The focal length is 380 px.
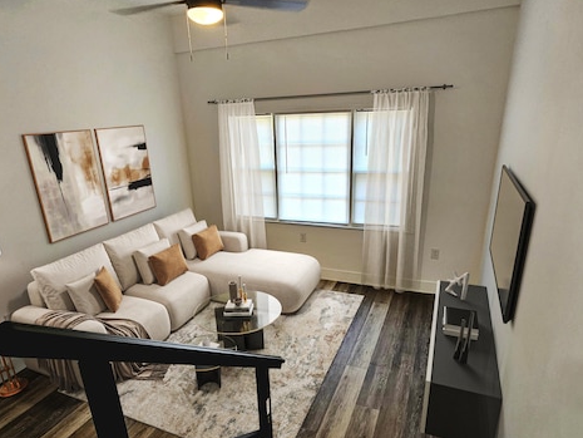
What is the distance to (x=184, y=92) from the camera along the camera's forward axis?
200 inches

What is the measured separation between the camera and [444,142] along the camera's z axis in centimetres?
403

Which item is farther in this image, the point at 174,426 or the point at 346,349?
the point at 346,349

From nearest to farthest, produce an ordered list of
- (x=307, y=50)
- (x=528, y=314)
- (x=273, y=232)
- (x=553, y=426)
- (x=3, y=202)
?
(x=553, y=426), (x=528, y=314), (x=3, y=202), (x=307, y=50), (x=273, y=232)

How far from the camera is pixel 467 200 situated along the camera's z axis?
4070 mm

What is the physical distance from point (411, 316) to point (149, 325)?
2598mm

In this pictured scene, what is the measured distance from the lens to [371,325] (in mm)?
3790

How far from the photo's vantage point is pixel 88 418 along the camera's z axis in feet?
8.56

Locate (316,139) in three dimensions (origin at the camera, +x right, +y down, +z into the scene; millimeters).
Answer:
(289, -930, 4614)

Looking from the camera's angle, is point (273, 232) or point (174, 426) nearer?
point (174, 426)

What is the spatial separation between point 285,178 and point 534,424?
3861 millimetres

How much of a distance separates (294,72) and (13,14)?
265cm

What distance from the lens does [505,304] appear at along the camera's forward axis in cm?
207

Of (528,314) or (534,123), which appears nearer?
(528,314)

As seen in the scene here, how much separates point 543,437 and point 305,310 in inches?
114

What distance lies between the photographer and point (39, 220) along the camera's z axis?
3.39 m

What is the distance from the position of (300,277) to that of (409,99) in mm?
2138

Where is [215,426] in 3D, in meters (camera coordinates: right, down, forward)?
(-0.54, 1.45, 2.54)

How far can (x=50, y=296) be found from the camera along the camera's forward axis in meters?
3.09

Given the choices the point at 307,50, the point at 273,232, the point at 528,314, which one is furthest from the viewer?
the point at 273,232

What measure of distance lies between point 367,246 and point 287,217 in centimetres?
115

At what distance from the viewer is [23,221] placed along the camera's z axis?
326 centimetres

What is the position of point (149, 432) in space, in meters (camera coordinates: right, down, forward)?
(-0.99, 1.48, 2.51)
